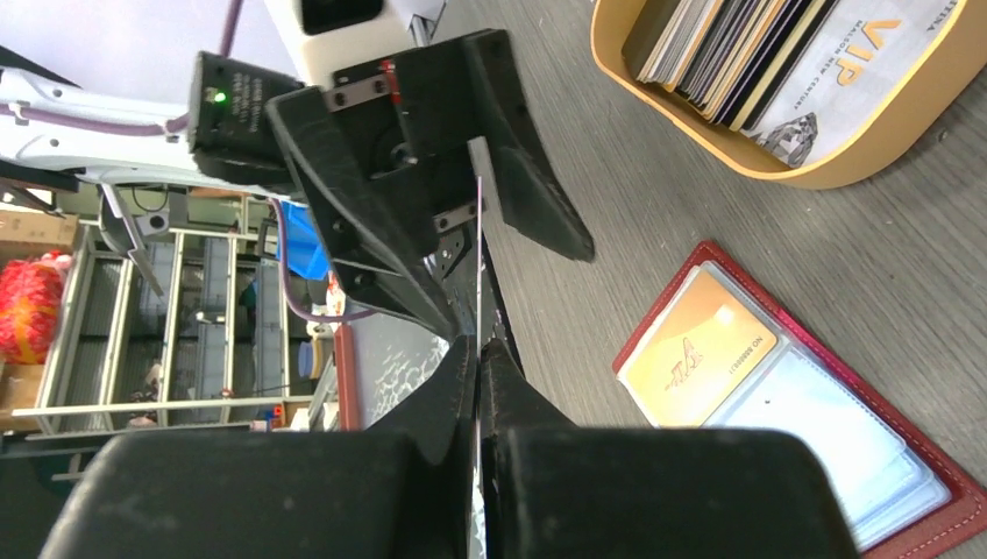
> In which direction, right or left, would the tan-gold card @ column 697, row 354 travel across the frame if it were brought toward the middle?
left
> For the slowest grab of the tan-gold card @ column 697, row 354, should the gripper parked at the left or right edge of the picture be used?
left
